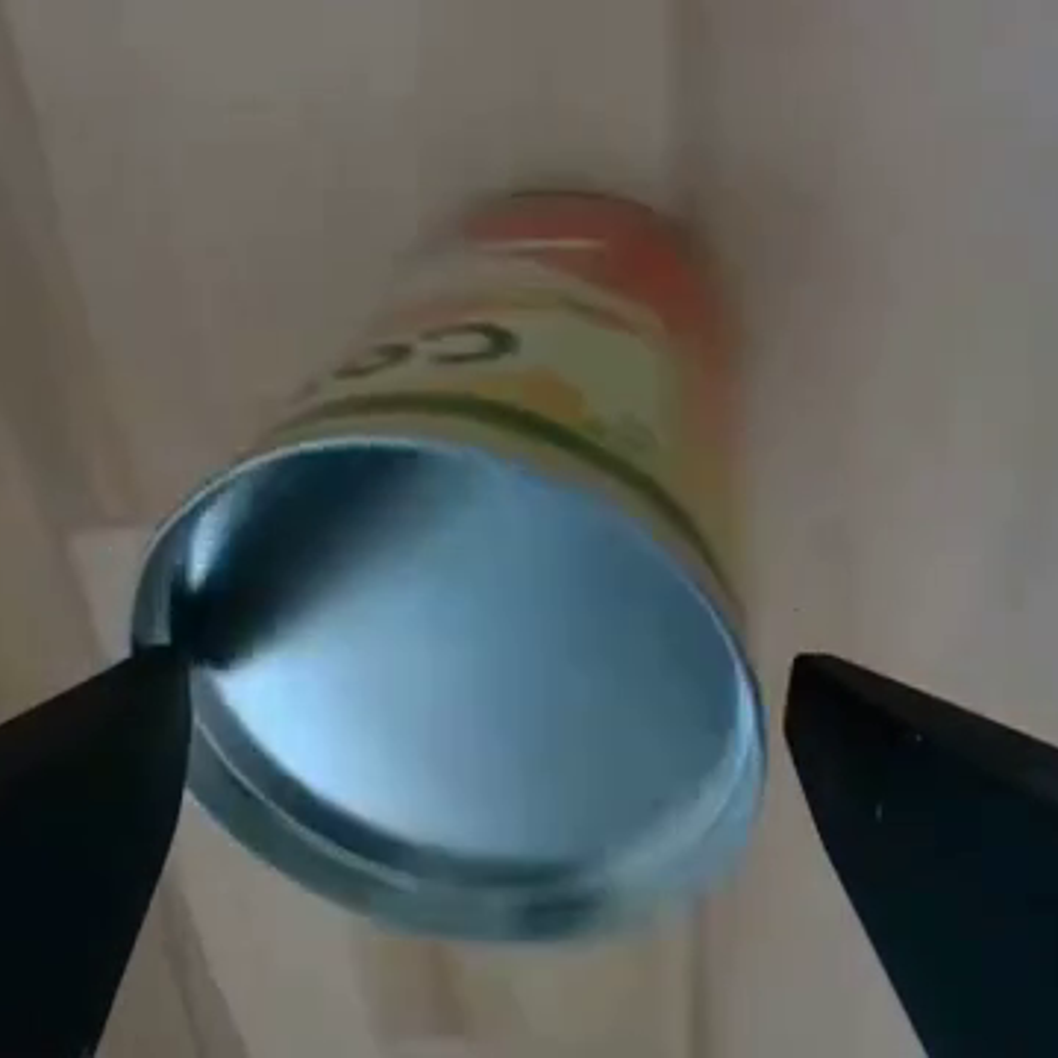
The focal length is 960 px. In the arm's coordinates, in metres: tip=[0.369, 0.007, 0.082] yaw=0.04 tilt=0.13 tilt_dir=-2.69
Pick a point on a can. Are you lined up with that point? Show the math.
Can: pixel (433, 589)
Spot straight below the gripper: (512, 704)
Offset right in the picture ≈ -0.008 m
Offset up in the picture ≈ 0.016 m
Picture right, in the arm's axes = (cos(yaw), sin(yaw)) = (cos(0.04), sin(0.04)) = (0.999, 0.040)
Picture up, in the arm's axes = (-sin(yaw), cos(yaw)) = (-0.040, 0.999)
Move = offset right × picture right + offset up × picture up = -0.008 × (0.999, 0.040) + 0.016 × (-0.040, 0.999) = (-0.009, 0.016) m
Goal = tip + move = (0.369, 0.007) + (-0.009, 0.016) = (0.360, 0.023) m
Distance to move = √((-0.009)² + 0.016²) = 0.018 m
Lined up (within 0.02 m)? 0.018 < 0.02, so yes
